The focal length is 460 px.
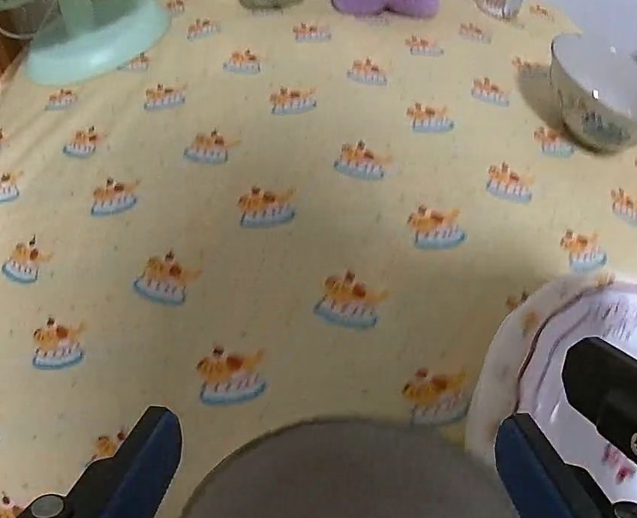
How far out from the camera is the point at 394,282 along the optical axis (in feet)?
0.921

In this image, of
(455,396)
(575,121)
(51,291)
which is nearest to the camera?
(455,396)

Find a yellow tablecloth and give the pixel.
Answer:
[300, 184]

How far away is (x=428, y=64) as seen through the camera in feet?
1.346

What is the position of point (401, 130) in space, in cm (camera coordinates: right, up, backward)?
(6.6, 10.4, -35.7)

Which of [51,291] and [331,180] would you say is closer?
[51,291]

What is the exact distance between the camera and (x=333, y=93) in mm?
378

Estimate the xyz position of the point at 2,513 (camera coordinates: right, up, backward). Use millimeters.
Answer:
(-188, -144, -192)

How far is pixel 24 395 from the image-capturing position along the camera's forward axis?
0.761ft

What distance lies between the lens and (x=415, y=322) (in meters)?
0.267

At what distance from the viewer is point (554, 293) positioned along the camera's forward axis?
234 millimetres

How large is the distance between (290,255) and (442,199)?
0.116m

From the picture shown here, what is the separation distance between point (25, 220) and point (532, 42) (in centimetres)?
54.6

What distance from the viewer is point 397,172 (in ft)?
1.086

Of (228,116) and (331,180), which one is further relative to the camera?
(228,116)

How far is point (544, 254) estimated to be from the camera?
29.6 cm

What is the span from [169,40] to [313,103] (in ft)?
0.626

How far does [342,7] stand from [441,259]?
32.8cm
